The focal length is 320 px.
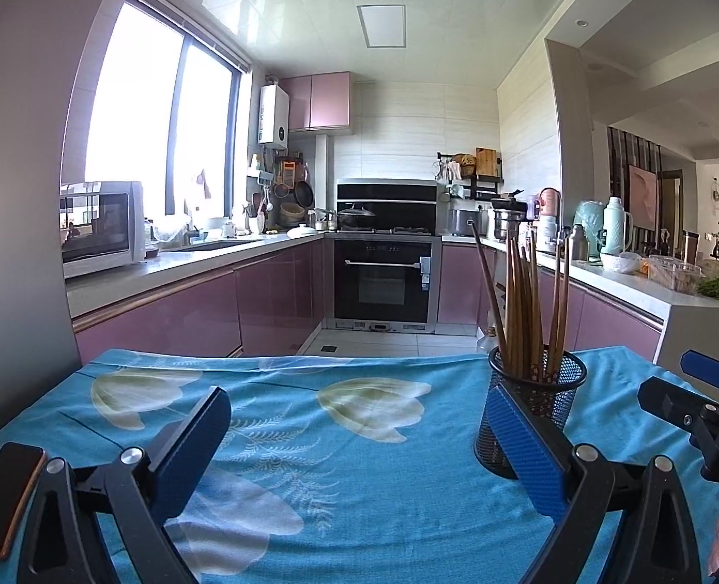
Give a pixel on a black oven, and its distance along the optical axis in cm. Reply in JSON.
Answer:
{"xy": [382, 279], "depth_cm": 249.6}

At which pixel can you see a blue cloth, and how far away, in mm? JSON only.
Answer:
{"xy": [355, 479], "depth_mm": 231}

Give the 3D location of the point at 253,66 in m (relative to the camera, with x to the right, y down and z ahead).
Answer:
(-0.865, -1.849, 2.015)

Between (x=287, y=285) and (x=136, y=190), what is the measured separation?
3.550ft

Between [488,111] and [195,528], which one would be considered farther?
[488,111]

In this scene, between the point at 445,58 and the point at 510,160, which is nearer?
the point at 445,58

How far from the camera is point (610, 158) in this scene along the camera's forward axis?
250.6 centimetres

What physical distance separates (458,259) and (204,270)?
191.4cm

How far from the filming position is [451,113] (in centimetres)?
261.5

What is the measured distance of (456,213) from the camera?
8.237 ft

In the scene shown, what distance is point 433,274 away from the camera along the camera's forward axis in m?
2.414

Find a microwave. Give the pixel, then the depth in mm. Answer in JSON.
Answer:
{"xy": [101, 227], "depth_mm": 640}

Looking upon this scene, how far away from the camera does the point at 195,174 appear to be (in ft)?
4.350

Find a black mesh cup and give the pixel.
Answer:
[553, 403]

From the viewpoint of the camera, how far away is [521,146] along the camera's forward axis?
210.9 centimetres

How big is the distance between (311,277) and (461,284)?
115.0cm

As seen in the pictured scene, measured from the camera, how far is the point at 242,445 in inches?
10.30

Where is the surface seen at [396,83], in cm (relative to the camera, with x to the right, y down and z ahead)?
(36.2, -202.5, 259.8)

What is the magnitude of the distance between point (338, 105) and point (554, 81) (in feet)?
5.978

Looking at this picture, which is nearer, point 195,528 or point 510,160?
point 195,528

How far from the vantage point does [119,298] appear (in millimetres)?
572

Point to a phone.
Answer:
(2, 496)
